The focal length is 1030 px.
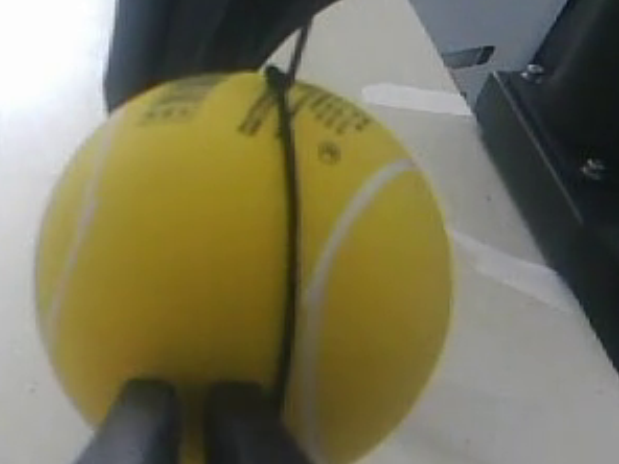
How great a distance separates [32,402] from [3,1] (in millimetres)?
230

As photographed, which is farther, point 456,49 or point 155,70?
point 456,49

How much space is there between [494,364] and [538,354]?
0.021 m

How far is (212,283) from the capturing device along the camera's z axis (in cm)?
12.9

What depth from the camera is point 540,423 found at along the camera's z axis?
352 millimetres

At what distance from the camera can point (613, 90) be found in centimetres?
42.0

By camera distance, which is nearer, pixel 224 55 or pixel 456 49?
pixel 224 55

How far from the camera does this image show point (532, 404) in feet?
1.173

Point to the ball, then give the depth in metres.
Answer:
(243, 266), 0.130 metres

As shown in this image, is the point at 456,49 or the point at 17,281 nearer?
the point at 17,281

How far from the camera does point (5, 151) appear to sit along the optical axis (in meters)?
0.372

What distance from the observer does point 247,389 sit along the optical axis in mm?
114

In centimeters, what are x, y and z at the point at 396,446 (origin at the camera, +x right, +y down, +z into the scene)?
(2.6, 6.6, 32.3)

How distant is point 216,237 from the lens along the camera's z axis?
13.0cm

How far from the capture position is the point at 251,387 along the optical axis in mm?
115

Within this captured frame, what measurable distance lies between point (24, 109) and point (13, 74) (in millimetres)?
25

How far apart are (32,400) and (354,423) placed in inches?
6.92

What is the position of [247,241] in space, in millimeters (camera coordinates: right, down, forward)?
(-8, 1, 130)
